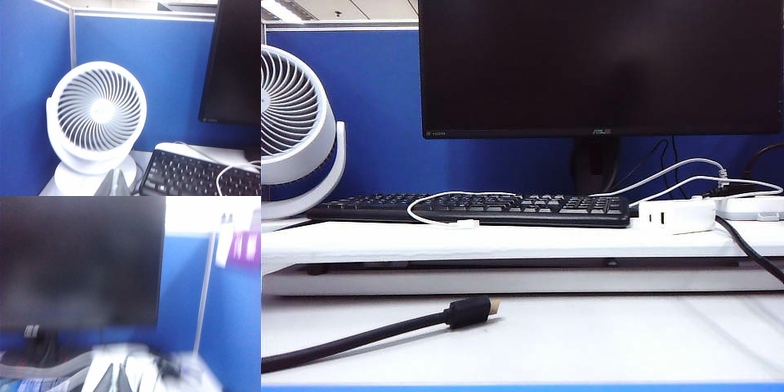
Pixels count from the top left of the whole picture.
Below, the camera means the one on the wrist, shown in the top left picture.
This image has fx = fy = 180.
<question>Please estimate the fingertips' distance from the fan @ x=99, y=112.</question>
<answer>27.1 centimetres</answer>
